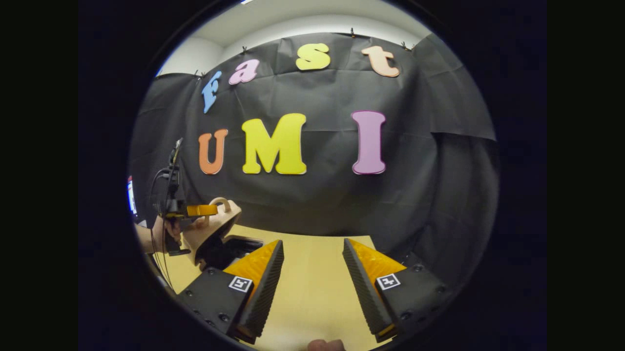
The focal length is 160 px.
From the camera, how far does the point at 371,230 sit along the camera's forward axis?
2.619 feet

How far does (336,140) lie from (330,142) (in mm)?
31

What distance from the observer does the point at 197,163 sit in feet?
2.888

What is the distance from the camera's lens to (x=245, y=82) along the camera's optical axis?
2.244 ft

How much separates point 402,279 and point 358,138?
2.331 feet

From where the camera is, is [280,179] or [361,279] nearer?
[361,279]

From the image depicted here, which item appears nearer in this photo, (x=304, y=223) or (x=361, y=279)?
(x=361, y=279)

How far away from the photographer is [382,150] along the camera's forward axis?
0.682 m

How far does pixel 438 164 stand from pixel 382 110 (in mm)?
461

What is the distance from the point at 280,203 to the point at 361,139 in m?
0.540

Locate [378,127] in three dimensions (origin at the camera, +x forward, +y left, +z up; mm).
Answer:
(648, -318, 329)

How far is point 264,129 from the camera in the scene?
0.743 m

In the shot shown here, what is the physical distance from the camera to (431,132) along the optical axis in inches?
24.79

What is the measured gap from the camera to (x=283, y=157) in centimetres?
75.8

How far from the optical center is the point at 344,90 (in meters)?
0.628

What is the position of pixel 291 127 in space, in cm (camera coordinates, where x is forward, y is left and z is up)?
(71.5, 9.2, 34.0)
